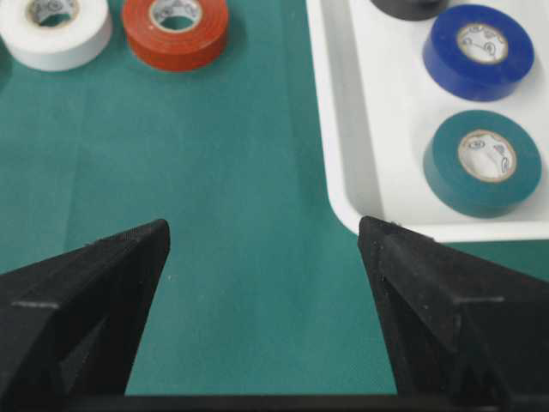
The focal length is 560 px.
Input: Along the viewing direction, how far away is the surface at (395, 304)?
Output: 0.129 m
Input: Give the depth of the surface at (18, 154) relative to the camera.
Output: 0.354 m
Input: Along the viewing direction, how far away is the surface at (350, 311)?
Output: 0.322 m
Input: the camera and the surface at (443, 32) more than 0.2 m apart? Return a boolean.
Output: True
Input: Between the surface at (240, 103) and the surface at (202, 268), which is at greater depth?
Output: The surface at (240, 103)
Input: What depth does the camera see the surface at (118, 99) at?
Output: 0.377 m
Input: From the surface at (240, 103), how far is the surface at (118, 99)?
Output: 0.082 m
